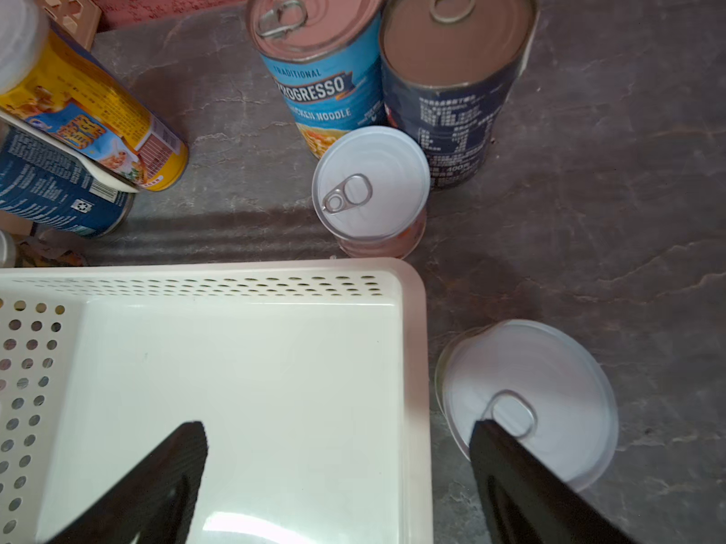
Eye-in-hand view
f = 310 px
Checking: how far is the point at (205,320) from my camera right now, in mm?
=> ~258mm.
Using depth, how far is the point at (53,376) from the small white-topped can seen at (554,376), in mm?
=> ~393mm.
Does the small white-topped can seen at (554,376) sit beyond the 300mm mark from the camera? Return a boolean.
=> False
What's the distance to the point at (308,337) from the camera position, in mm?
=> ~241mm.
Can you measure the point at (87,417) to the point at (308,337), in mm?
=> ~221mm.
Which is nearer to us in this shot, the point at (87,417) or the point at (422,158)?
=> The point at (422,158).
